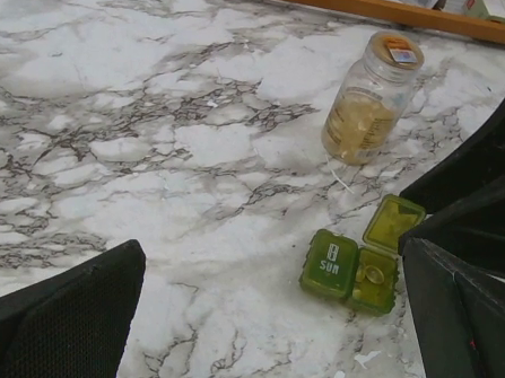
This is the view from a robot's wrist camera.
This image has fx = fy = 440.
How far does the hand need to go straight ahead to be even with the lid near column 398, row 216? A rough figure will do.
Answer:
~8 cm.
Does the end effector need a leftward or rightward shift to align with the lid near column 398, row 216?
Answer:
Right.
